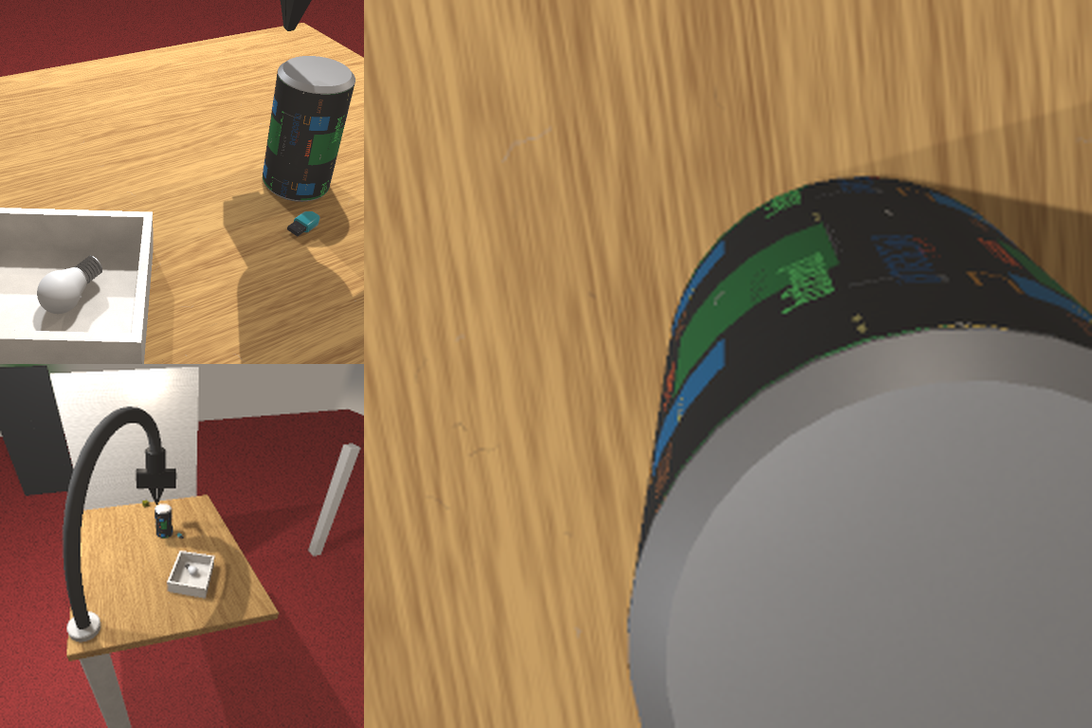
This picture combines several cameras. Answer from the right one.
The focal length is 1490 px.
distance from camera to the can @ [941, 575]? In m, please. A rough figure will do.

0.15 meters

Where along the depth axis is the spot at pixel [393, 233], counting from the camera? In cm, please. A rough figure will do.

26 centimeters

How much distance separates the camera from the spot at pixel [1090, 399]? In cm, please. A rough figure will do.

14 centimeters

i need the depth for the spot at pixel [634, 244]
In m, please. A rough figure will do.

0.26 meters

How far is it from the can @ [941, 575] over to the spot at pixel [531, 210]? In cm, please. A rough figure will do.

13 centimeters

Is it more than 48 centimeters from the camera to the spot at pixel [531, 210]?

no

